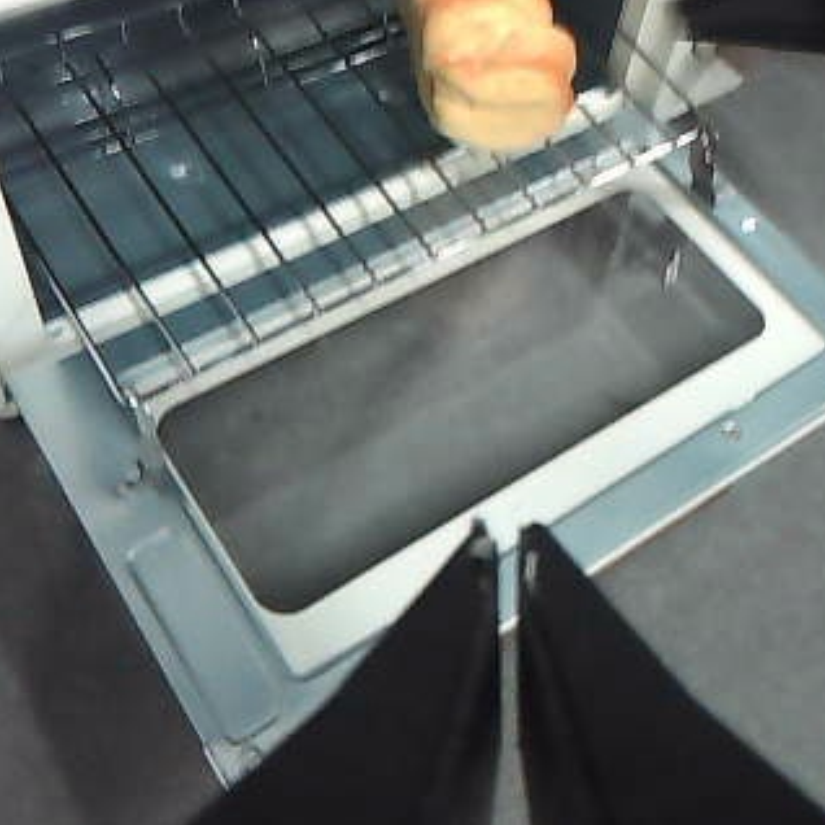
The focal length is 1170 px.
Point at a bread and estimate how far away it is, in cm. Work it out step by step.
Pixel: (494, 55)
Edge pixels: (413, 43), (550, 12)
Span in pixels = sqrt((550 - 413)^2 + (43 - 12)^2) = 140 px
Actual span ≈ 5.1 cm
Depth = focal length * actual span / span in pixels = 1170 * 5.1 / 140 = 42.6 cm
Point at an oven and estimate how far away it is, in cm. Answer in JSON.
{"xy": [302, 335], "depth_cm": 43.4}
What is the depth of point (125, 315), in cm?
41.2
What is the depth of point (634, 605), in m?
0.425
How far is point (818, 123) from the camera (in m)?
0.595
